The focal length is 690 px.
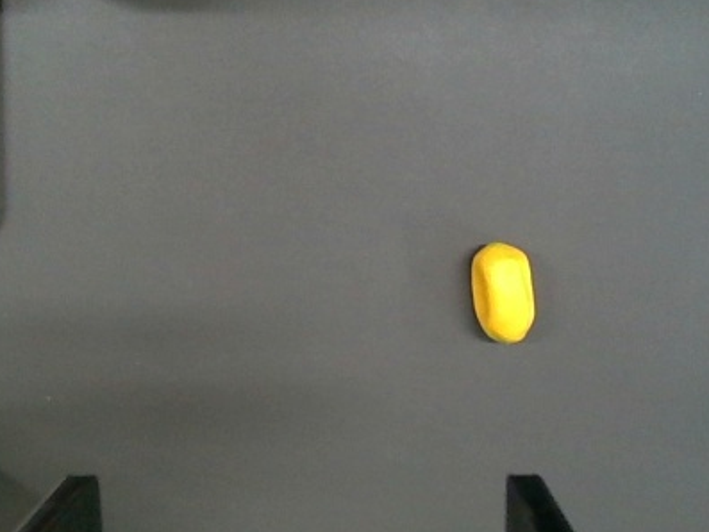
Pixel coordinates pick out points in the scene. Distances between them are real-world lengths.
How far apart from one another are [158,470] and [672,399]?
1.498 feet

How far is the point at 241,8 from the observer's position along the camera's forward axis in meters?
0.533

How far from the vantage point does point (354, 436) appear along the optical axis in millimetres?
606

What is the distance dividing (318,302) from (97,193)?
7.99 inches

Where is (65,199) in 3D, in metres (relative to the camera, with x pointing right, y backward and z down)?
(-0.238, -0.557, -0.055)

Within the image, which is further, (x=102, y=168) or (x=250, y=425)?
(x=250, y=425)

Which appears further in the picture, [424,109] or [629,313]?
[629,313]

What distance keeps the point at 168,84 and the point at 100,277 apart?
170mm

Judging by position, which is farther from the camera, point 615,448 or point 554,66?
point 615,448

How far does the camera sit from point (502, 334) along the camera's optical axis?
1.811ft

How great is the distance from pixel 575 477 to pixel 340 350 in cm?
24.2

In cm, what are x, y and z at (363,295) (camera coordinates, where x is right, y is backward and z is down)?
(0.7, -58.1, 2.5)

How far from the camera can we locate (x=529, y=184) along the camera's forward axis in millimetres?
568

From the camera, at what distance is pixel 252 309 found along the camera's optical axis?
580mm

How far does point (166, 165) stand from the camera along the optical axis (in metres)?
0.554

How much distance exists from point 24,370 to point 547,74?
503 mm

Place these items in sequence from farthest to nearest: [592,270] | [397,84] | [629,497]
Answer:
[629,497] → [592,270] → [397,84]

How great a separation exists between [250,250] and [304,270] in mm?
47

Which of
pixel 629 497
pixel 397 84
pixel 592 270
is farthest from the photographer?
pixel 629 497

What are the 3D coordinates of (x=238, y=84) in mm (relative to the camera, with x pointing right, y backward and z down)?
(-93, -544, -145)

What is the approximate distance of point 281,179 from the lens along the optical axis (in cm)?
56.0

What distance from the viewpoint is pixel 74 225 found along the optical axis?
22.11 inches

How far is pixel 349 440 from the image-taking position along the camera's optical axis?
606 millimetres
